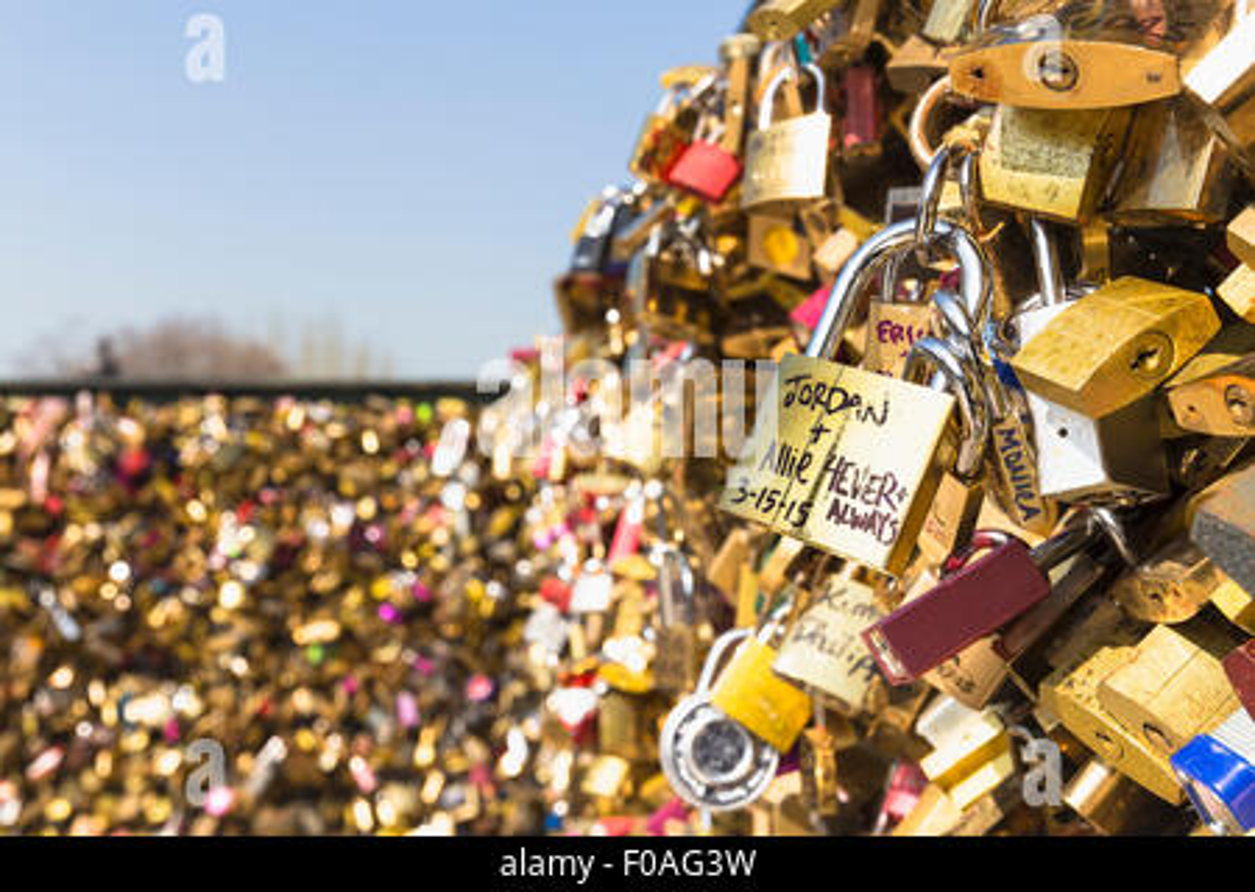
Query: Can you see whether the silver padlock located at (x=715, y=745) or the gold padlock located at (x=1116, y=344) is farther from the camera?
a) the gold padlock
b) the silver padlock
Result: b)
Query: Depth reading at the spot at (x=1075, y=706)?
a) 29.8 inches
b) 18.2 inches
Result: b)
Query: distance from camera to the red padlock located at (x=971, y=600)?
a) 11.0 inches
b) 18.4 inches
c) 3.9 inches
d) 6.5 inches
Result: b)
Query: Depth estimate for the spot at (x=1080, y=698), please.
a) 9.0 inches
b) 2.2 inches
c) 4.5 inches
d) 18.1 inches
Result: d)
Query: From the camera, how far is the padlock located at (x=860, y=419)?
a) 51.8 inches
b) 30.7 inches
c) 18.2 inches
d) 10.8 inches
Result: c)
